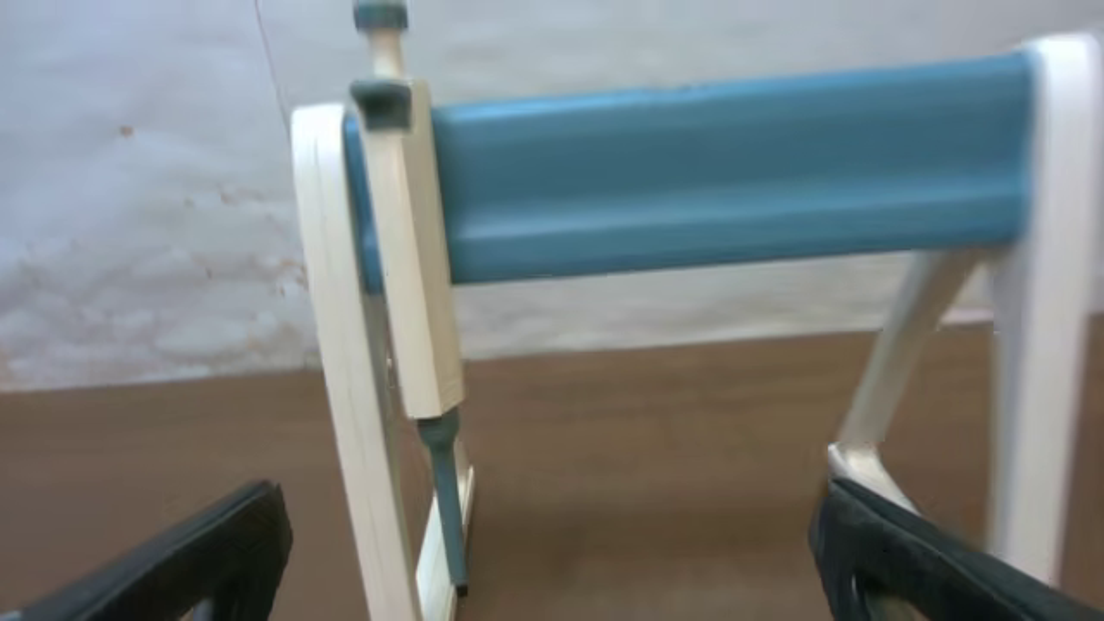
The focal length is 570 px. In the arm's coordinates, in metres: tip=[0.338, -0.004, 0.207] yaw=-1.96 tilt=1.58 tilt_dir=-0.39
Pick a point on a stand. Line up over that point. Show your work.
Stand: at (727, 164)
Spot straight below the gripper: below the picture
Gap right in the picture: about 0.068 m
Gap up in the picture: about 0.149 m
Picture right, in the arm's axes = (cos(yaw), sin(yaw)) = (cos(-1.96), sin(-1.96)) = (-0.379, -0.925)
Picture up, in the arm's axes = (-sin(yaw), cos(yaw)) = (0.925, -0.379)
Move = gap right * picture right + gap up * picture up = 0.068 * (-0.379, -0.925) + 0.149 * (0.925, -0.379) = (0.112, -0.119) m
New position = tip + move = (0.338, -0.004) + (0.112, -0.119) = (0.450, -0.123) m
Distance to move = sqrt(0.112^2 + (-0.119)^2) = 0.163 m
Lined up already (within 0.02 m)? 0.163 >= 0.02, so no
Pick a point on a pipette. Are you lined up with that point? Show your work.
Pipette: at (414, 275)
Spot straight below the gripper: below the picture
Gap right in the picture: about -0.052 m
Gap up in the picture: about 0.118 m
Picture right, in the arm's axes = (cos(yaw), sin(yaw)) = (cos(-1.96), sin(-1.96)) = (-0.379, -0.925)
Picture up, in the arm's axes = (-sin(yaw), cos(yaw)) = (0.925, -0.379)
Move = gap right * picture right + gap up * picture up = -0.052 * (-0.379, -0.925) + 0.118 * (0.925, -0.379) = (0.129, 0.003) m
New position = tip + move = (0.338, -0.004) + (0.129, 0.003) = (0.467, -0.001) m
Distance to move = sqrt(0.129^2 + 0.003^2) = 0.129 m
Lined up (within 0.02 m)? 0.129 >= 0.02, so no
